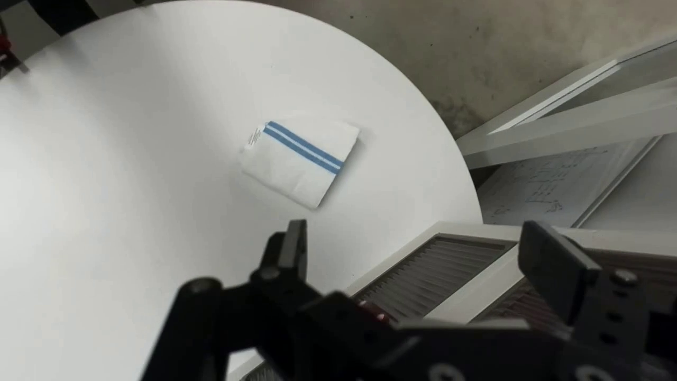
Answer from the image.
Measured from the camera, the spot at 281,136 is 631 mm away.
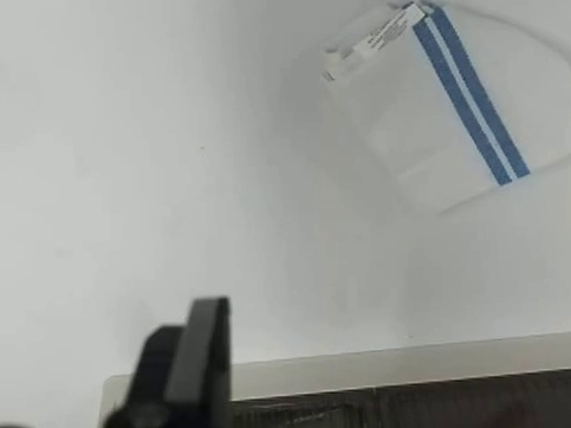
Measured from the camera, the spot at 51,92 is 626 mm away.
